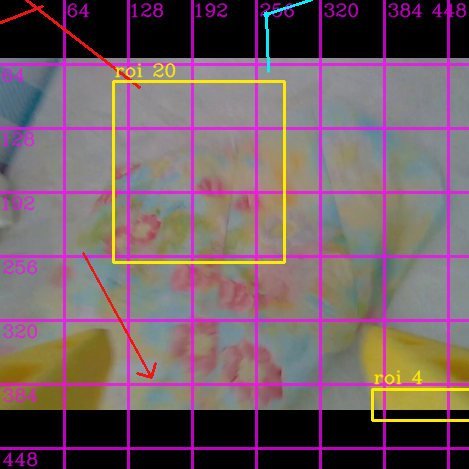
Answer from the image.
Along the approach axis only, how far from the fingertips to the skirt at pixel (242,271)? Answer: 18.8 cm
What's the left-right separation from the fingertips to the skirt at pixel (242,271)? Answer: 0.9 cm to the right
